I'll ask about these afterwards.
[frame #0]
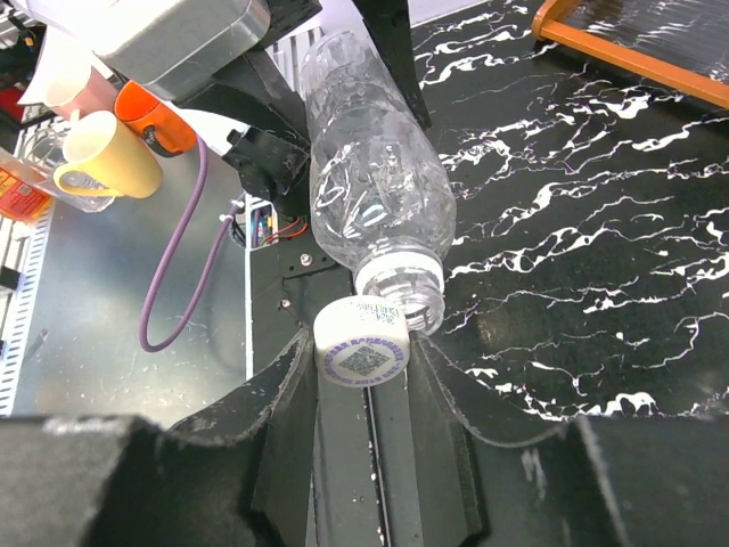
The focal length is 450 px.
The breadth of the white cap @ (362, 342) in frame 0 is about twenty-seven millimetres.
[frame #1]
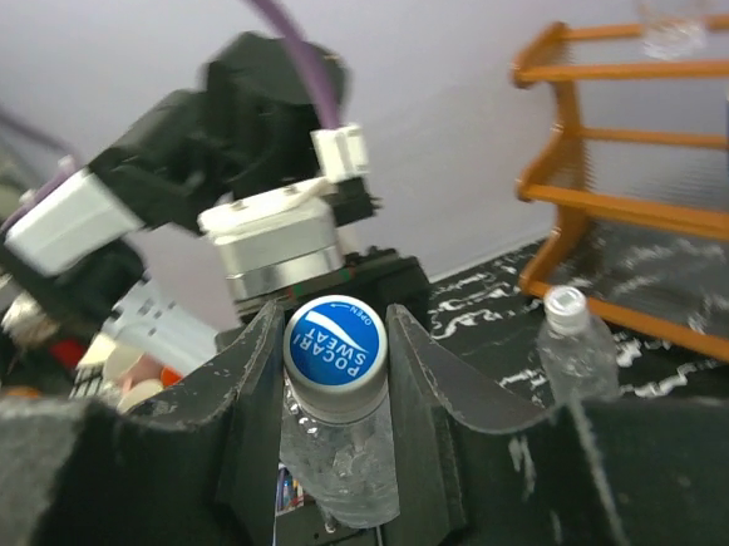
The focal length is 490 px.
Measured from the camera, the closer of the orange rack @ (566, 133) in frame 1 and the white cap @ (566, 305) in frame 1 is the white cap.
